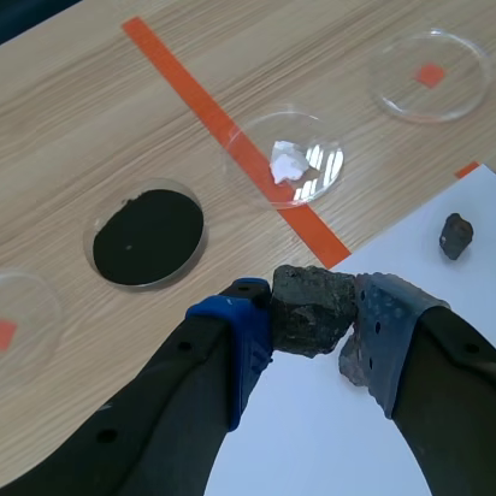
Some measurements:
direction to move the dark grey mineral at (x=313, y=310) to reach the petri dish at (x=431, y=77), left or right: right
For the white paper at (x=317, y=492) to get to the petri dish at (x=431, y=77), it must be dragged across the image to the right.
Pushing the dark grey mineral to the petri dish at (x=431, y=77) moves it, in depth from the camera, farther
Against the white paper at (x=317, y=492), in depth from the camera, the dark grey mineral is closer.
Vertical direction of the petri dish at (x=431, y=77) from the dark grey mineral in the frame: up
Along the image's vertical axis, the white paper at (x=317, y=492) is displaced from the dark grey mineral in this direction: down.
